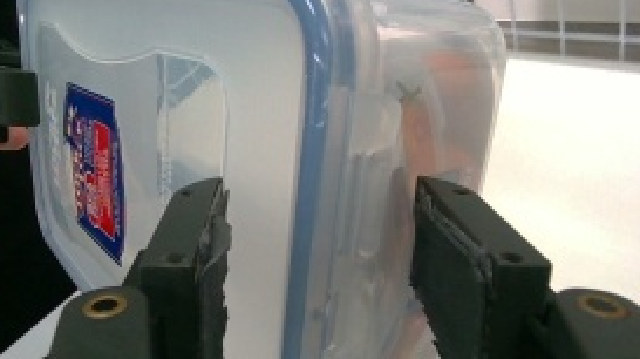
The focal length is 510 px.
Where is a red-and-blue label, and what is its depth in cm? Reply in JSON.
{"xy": [92, 125], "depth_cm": 20.2}
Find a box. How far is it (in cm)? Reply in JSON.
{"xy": [291, 83], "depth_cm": 9.0}
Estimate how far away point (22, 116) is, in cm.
22.1
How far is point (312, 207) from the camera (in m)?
0.088
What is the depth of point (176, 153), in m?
0.154
